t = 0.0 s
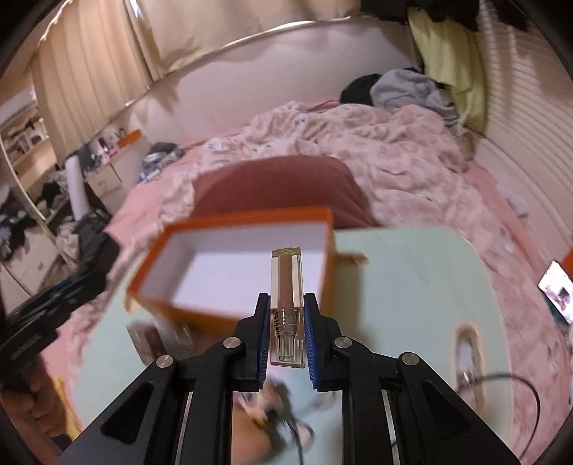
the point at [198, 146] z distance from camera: 1270 mm
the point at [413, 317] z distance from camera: 182 mm
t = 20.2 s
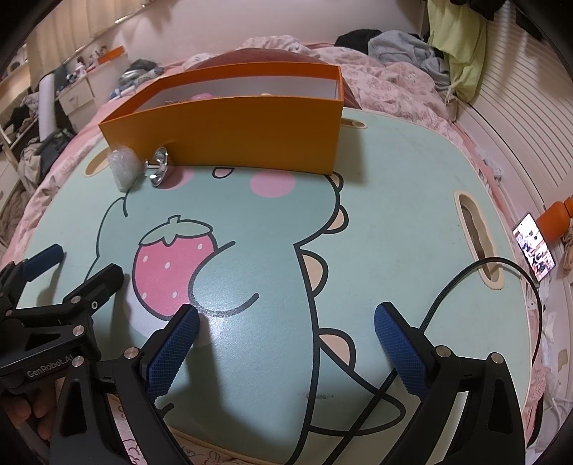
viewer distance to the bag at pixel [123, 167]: 157 mm
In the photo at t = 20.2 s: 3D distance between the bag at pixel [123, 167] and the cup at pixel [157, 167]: 40 mm
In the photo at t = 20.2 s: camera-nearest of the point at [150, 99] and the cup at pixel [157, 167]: The cup at pixel [157, 167]
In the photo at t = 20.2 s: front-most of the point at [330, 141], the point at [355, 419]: The point at [355, 419]
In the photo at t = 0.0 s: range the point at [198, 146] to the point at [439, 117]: 1364 mm
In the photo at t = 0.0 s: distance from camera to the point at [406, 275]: 216 mm
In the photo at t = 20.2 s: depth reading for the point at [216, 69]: 197 mm
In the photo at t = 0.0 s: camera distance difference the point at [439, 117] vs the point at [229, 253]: 293 mm
